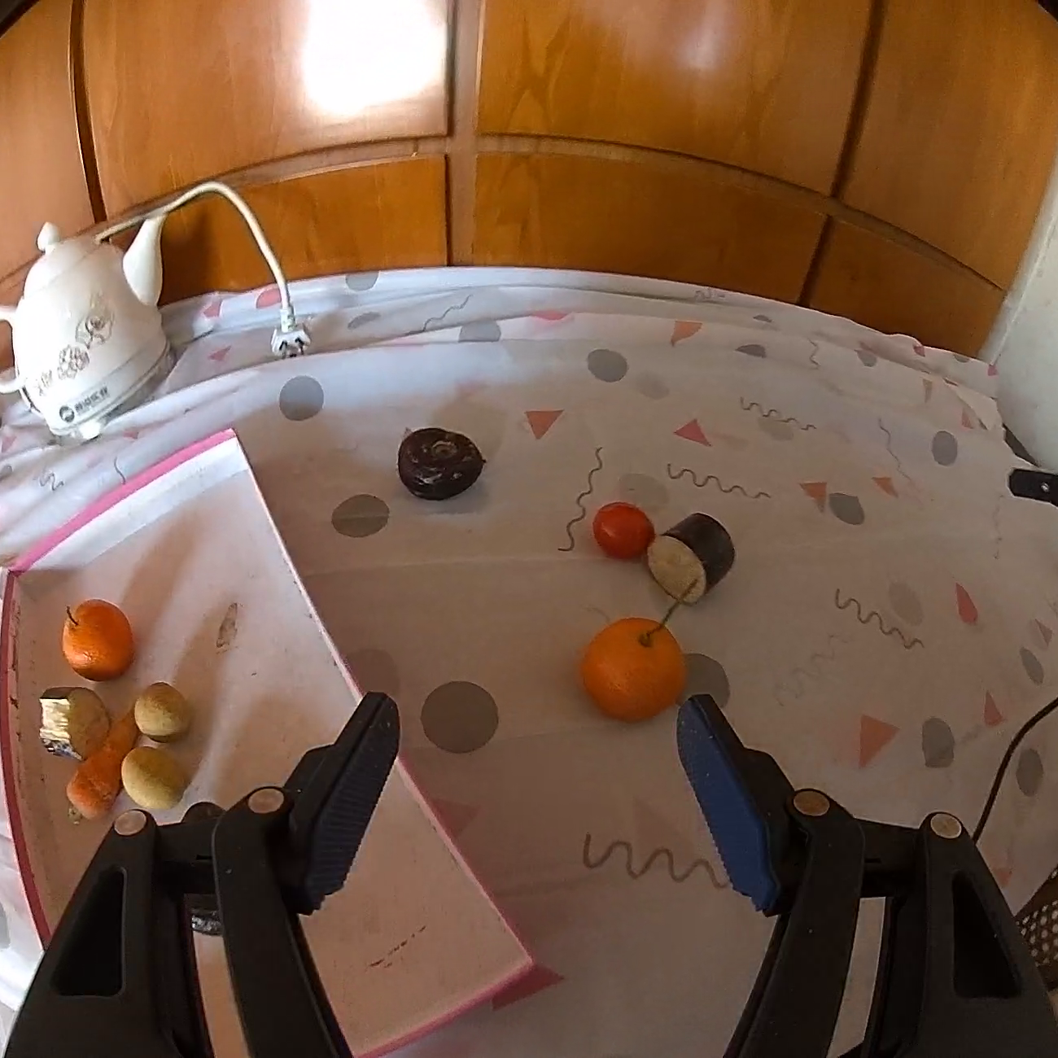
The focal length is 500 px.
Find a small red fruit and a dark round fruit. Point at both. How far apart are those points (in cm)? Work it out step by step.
Small red fruit: pixel (623, 531), depth ~ 23.9 cm
Dark round fruit: pixel (439, 465), depth ~ 25.2 cm
Difference across the image ~ 9.9 cm
Depth difference = 25.2 - 23.9 = 1.3 cm
Total distance = sqrt(difference across the image**2 + depth difference**2) = sqrt(9.9**2 + 1.3**2) = 10.0 cm
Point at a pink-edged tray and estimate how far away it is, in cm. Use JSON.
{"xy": [411, 946], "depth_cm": 13.3}
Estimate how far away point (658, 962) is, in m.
0.135
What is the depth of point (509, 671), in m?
0.207
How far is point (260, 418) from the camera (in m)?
0.287
